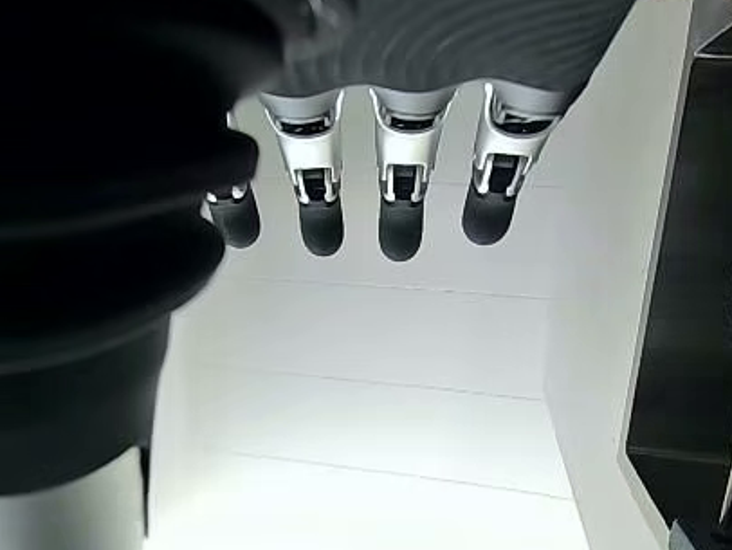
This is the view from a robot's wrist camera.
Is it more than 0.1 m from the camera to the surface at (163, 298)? no
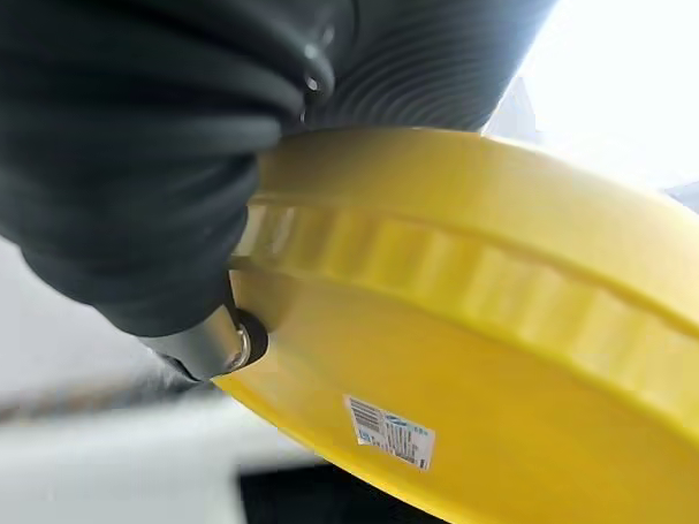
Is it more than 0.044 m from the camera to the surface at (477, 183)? yes
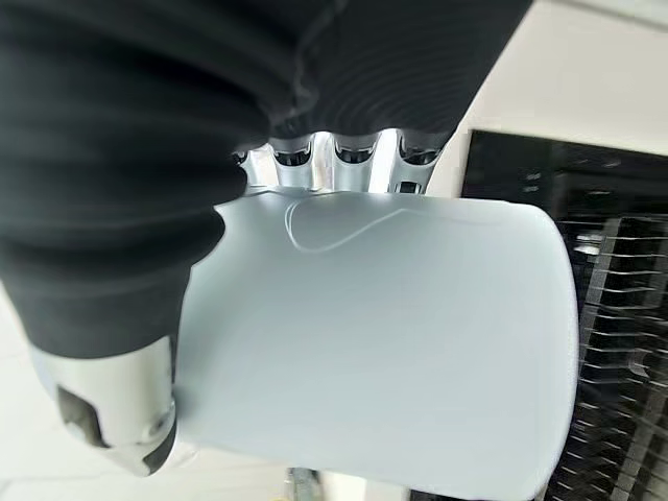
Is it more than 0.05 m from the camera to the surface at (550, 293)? yes
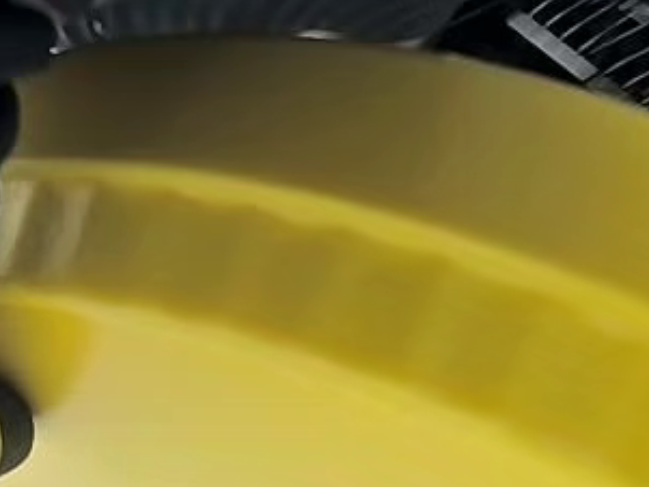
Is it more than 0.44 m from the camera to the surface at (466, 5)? yes
